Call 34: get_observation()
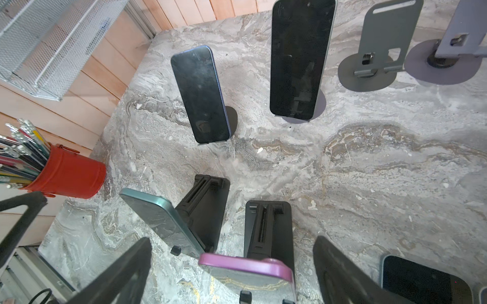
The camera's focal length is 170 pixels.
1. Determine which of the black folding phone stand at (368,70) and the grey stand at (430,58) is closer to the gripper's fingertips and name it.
black folding phone stand
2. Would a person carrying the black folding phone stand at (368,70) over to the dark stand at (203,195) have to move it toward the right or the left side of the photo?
left
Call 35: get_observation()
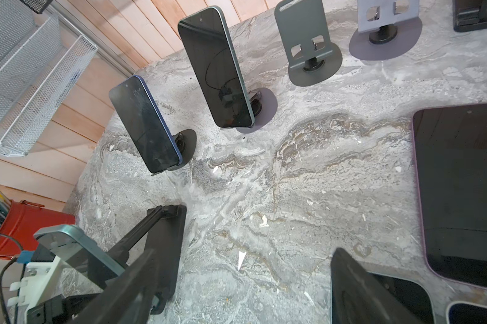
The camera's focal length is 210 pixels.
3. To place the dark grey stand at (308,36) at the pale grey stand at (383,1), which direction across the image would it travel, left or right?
right
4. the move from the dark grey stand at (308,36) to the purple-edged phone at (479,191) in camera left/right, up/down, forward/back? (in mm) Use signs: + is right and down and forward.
[113, 172, -103]
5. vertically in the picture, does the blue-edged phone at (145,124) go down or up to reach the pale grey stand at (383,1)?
up
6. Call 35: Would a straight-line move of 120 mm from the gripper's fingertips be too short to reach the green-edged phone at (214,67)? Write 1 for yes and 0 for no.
1
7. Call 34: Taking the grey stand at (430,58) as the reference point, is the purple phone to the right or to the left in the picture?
left
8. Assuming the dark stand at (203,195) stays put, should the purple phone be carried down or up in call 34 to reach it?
up
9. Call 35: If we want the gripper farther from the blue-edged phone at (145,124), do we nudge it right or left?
right
